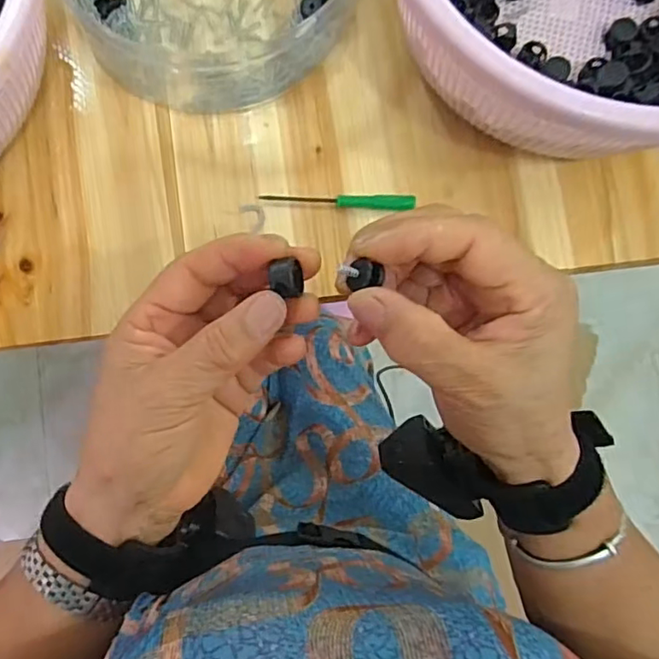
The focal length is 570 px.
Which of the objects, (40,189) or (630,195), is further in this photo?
(630,195)

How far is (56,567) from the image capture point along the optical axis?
0.238m

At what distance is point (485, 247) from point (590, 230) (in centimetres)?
21.0

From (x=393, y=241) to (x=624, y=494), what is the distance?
122.8cm

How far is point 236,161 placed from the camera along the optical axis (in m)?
0.393

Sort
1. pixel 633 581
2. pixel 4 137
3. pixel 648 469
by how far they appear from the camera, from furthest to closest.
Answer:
pixel 648 469, pixel 4 137, pixel 633 581

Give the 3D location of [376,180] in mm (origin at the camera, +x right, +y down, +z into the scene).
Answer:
(27, -95, 398)

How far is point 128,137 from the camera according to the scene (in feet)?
1.278

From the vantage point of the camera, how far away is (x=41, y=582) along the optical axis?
236 millimetres

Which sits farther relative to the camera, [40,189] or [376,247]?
[40,189]

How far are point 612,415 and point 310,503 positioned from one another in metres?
0.912

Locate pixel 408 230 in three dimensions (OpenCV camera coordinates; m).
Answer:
(0.027, -0.035, 0.225)

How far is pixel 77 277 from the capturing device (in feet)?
1.199

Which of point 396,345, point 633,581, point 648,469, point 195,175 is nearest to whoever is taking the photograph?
point 396,345

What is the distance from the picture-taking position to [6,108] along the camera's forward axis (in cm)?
33.2

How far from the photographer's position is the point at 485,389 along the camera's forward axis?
228 mm

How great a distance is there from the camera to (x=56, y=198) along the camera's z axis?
0.374 metres

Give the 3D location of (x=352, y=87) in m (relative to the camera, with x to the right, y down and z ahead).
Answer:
(0.011, -0.158, 0.412)

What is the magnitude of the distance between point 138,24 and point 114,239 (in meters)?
0.149

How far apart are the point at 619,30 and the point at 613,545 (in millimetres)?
328

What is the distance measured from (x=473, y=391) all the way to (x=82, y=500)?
16.9 cm

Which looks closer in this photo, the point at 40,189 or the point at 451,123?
the point at 40,189

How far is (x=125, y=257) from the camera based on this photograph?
14.59 inches
